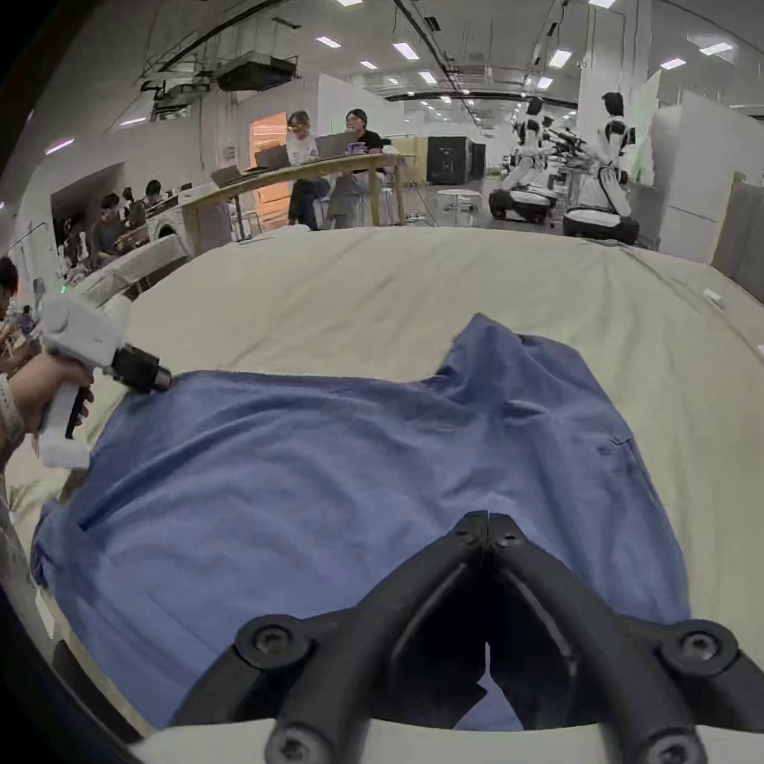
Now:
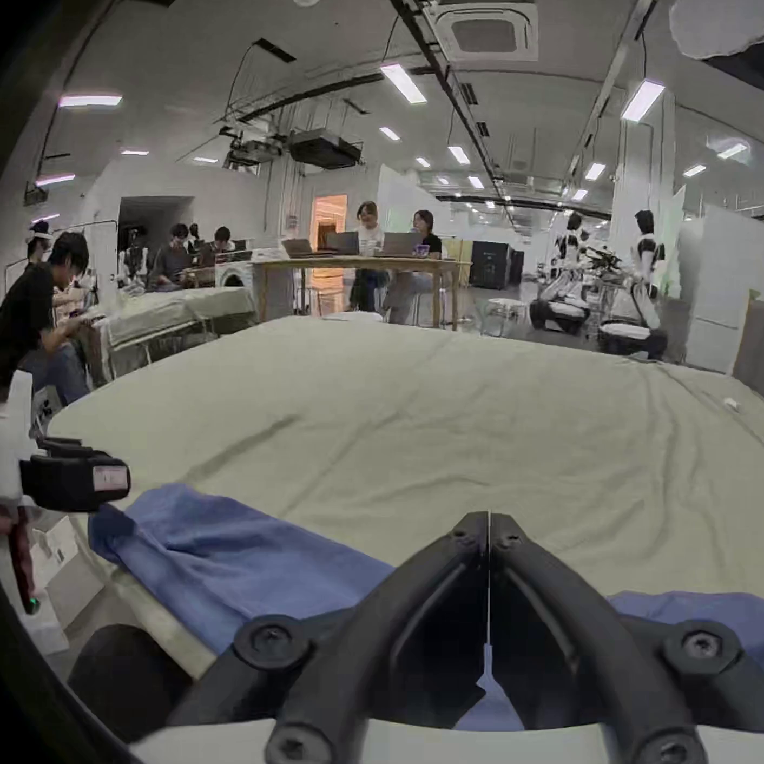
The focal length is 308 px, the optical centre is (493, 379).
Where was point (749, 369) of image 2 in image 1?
[732, 261]
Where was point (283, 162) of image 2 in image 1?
[212, 96]
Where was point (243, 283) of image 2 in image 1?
[175, 230]
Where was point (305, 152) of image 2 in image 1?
[235, 80]
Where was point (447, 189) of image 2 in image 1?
[398, 89]
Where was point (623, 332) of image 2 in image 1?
[590, 219]
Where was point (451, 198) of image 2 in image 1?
[403, 97]
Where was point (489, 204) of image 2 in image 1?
[445, 99]
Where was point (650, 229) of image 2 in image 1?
[619, 111]
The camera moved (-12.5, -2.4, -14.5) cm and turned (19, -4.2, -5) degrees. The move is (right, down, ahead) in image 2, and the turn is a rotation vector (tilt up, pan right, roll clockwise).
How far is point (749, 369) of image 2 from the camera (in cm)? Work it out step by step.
Match in image 1: (732, 261)
Lens distortion: too large to triangulate
Estimated depth ≈ 92.7 cm
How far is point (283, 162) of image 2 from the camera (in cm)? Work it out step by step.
Match in image 1: (212, 96)
Lens distortion: too large to triangulate
Estimated depth ≈ 495.5 cm
